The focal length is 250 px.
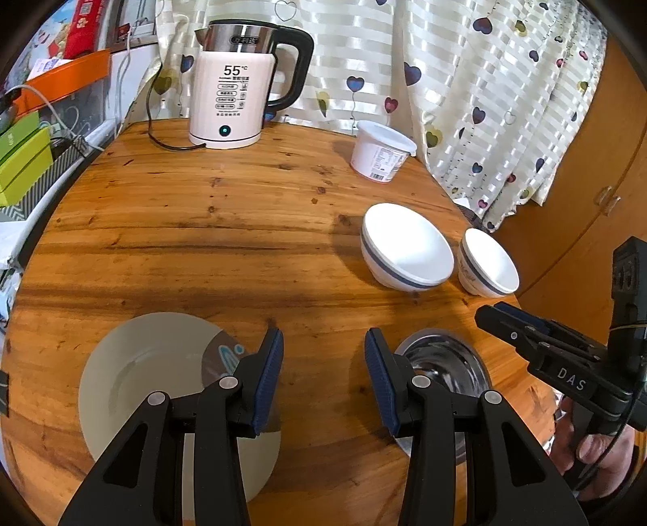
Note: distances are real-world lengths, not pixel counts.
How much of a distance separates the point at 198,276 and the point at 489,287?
1.094 ft

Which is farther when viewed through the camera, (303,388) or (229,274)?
(229,274)

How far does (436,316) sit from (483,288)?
76 millimetres

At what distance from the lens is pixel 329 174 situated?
1.320 ft

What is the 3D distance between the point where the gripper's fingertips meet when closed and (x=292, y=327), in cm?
9.3

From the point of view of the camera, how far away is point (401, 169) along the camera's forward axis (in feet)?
1.72

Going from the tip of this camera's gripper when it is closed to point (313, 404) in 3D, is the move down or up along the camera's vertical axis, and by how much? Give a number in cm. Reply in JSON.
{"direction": "down", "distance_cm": 7.3}

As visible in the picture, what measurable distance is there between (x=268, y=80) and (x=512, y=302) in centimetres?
57.4

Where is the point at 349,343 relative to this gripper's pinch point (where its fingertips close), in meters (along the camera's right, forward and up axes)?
(0.026, 0.093, -0.032)

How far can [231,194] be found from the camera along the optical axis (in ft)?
0.99

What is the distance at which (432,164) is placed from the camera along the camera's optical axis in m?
0.69

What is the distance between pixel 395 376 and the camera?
0.259 ft

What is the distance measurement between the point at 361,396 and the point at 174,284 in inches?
7.81

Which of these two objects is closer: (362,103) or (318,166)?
(318,166)

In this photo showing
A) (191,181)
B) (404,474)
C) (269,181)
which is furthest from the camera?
(269,181)

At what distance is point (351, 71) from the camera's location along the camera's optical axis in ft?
1.53

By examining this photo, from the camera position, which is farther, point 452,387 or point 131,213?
point 131,213

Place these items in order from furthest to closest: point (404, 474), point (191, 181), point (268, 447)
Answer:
point (191, 181) → point (404, 474) → point (268, 447)

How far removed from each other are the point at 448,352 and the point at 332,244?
17.9 centimetres

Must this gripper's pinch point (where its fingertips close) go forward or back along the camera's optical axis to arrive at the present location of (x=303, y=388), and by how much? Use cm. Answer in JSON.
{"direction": "forward", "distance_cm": 5.6}

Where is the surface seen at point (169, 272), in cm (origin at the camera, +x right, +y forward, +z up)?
(-15.0, 21.2, -0.1)

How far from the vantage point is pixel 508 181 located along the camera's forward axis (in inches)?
28.61

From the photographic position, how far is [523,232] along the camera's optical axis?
78.2 cm

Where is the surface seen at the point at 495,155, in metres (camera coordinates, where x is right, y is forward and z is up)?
(0.658, 0.691, 0.438)

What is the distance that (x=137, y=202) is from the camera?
24.8 centimetres

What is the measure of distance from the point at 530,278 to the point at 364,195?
2.947 feet

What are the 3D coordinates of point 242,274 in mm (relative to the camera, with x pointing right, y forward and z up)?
(-78, 236, -3)
